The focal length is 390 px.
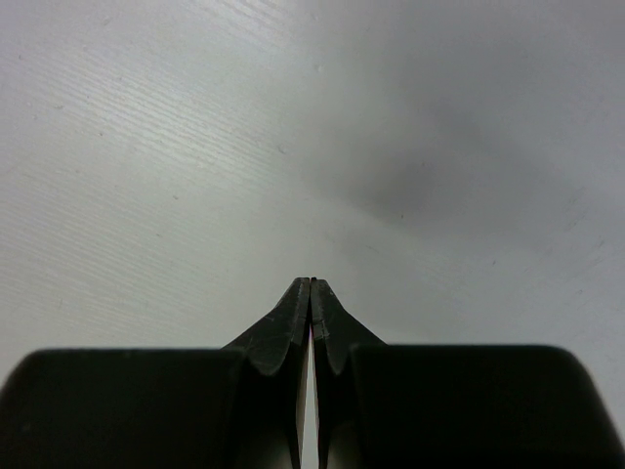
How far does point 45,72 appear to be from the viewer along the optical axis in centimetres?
16.4

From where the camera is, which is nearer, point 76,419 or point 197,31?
point 76,419

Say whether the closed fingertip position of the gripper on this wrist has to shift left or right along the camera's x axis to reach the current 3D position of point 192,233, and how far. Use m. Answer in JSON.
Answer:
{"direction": "left", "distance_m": 0.061}

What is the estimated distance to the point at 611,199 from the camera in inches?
7.37

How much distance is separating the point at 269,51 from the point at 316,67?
0.068 feet

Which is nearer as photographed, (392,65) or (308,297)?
(308,297)

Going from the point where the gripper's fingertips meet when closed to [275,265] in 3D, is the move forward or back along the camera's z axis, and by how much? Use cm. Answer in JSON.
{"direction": "forward", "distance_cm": 6.2}

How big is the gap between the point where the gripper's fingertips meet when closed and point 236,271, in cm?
7.6

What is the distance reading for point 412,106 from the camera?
16.8 cm

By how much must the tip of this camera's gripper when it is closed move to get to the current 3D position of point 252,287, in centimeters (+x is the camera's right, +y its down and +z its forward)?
(-3.2, 1.0, 7.0)

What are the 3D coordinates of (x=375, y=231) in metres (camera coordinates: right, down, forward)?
(0.034, -0.001, 0.199)

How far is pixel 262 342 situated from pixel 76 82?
15.2 cm

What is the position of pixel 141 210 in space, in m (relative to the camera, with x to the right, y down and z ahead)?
(-0.086, -0.012, 0.197)

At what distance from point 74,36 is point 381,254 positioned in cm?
17.1

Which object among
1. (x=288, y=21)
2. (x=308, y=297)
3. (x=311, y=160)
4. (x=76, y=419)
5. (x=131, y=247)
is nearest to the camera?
(x=76, y=419)

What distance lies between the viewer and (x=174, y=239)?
0.205 meters

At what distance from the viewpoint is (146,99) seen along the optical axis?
16.9 centimetres

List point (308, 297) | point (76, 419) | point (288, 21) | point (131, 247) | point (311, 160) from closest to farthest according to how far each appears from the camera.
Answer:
point (76, 419), point (308, 297), point (288, 21), point (311, 160), point (131, 247)

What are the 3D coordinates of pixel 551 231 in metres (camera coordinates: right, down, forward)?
(0.125, -0.001, 0.197)

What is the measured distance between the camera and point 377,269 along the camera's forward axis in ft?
0.692

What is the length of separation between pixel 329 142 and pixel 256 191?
0.043 m

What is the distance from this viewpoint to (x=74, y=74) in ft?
0.539

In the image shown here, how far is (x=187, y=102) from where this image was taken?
0.169m

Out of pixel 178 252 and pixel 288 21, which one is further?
pixel 178 252

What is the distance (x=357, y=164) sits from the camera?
0.182 m

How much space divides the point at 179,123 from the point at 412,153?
0.108 metres

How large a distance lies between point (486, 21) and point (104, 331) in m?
0.262
